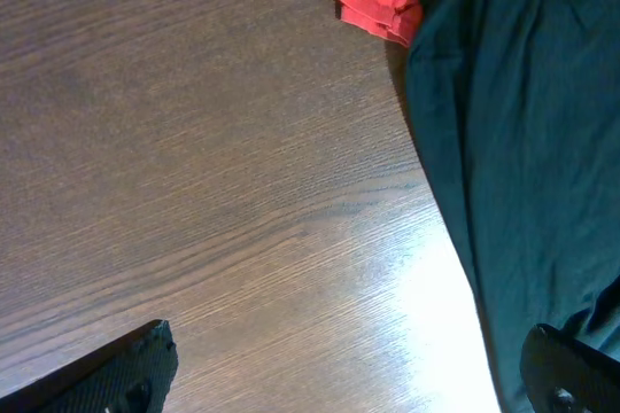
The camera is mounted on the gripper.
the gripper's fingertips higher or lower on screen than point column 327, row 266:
Lower.
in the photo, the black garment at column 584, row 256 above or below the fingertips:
Above.
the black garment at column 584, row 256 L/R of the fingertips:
Right.
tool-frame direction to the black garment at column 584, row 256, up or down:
Down.
